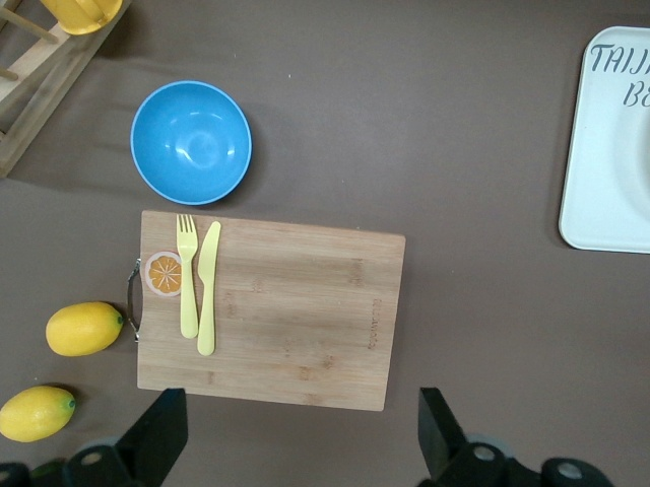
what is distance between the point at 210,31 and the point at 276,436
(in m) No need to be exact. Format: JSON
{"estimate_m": 0.53}

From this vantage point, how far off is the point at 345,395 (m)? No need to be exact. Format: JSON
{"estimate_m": 0.52}

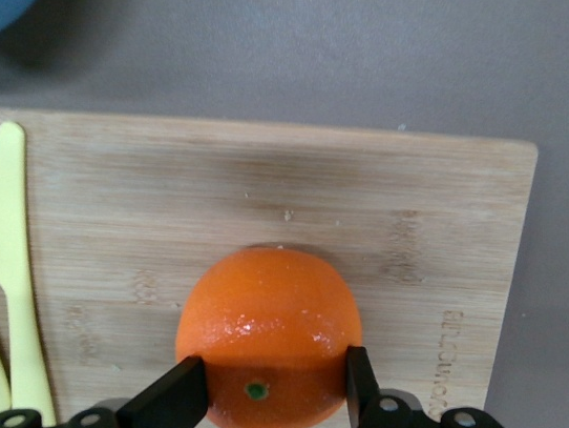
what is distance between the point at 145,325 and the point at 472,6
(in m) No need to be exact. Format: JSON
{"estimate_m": 0.21}

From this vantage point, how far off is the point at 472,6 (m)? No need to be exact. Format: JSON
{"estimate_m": 0.18}

